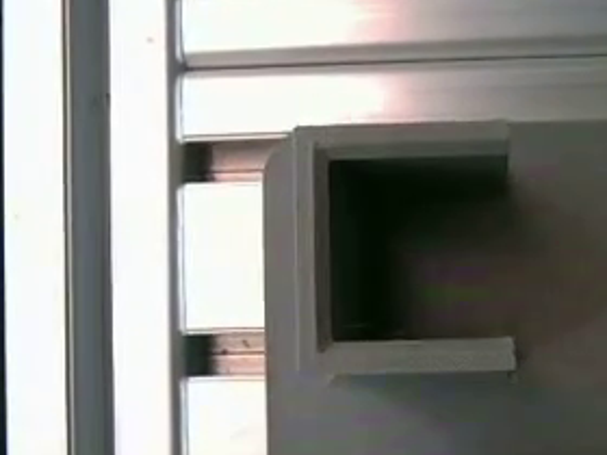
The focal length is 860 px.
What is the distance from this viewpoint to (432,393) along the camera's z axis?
0.542 ft

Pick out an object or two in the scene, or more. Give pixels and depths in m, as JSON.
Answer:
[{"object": "hollow box", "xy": [406, 248], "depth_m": 0.170}]

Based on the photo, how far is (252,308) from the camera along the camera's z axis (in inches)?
7.09

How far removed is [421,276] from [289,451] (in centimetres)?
4.3

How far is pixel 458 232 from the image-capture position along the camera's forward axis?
0.553 feet

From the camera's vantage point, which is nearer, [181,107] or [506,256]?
[506,256]

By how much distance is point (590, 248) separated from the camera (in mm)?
163

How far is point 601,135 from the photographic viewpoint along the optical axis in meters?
0.165

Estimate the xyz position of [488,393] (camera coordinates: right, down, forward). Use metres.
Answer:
(0.036, 0.032, 0.163)

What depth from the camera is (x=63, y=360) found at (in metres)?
0.186

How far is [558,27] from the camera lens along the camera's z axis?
176mm

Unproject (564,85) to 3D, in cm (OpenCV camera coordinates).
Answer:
(5.4, -2.9, 17.4)

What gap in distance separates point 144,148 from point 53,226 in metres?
0.025

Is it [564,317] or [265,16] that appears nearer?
[564,317]

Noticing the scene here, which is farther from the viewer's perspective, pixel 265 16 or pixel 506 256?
pixel 265 16

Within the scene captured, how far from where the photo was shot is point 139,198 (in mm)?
188

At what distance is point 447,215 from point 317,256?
0.044 meters

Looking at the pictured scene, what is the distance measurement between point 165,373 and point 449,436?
60mm
